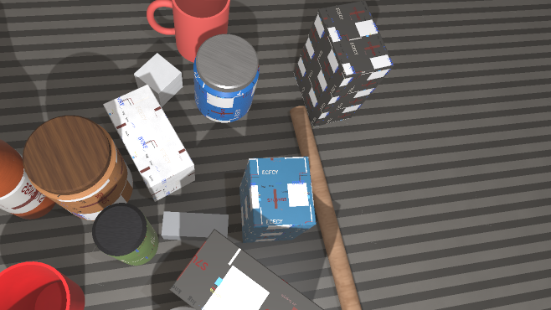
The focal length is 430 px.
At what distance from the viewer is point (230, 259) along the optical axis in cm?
37.5

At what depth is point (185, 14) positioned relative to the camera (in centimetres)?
54.1

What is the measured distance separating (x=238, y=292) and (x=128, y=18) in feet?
1.55

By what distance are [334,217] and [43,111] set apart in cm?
42.4

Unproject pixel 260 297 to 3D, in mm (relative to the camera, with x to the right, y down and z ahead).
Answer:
(-13, 120, 369)

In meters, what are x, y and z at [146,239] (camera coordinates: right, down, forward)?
(-0.133, 0.086, 0.441)

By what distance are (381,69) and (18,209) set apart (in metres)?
0.45

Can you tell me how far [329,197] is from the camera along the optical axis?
588 mm

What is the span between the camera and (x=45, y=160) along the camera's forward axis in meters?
0.42

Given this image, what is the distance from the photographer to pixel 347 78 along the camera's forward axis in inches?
19.71

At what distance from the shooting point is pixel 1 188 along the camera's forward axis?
0.42 m

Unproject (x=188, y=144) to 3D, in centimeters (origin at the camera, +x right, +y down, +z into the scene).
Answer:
(-12.2, -1.5, 60.3)

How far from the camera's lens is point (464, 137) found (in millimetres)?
677

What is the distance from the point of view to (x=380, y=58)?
50.8 cm

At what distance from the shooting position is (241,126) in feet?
2.05

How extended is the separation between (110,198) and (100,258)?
98 millimetres
